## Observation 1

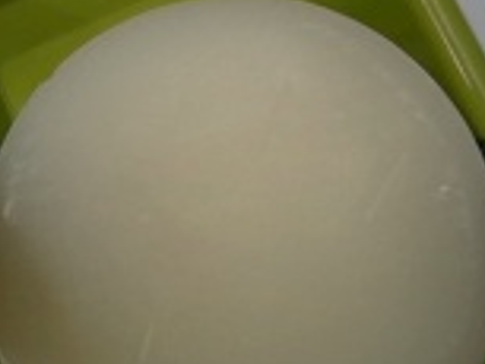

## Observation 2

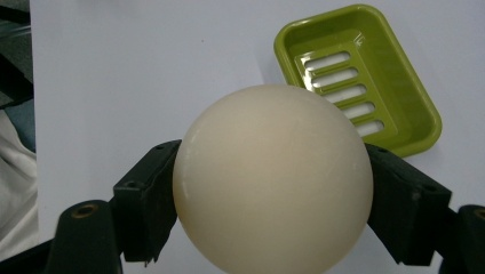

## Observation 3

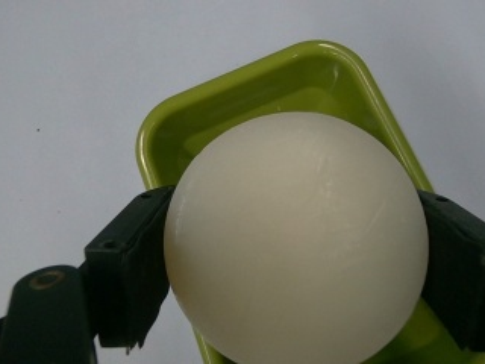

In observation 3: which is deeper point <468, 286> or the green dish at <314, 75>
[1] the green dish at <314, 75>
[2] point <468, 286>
[1]
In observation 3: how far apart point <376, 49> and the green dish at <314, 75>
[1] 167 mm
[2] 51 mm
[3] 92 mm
[2]
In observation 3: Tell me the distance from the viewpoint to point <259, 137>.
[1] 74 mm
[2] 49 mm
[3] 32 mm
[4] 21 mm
[1]
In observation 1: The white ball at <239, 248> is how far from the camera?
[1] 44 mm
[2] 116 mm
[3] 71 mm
[3]
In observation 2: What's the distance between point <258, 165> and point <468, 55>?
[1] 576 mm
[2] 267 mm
[2]
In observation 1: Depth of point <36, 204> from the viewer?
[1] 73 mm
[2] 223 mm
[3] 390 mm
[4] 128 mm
[1]
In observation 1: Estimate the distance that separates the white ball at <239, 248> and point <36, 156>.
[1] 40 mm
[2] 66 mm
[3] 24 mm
[3]
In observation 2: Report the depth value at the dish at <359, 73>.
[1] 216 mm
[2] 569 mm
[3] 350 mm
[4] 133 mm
[1]
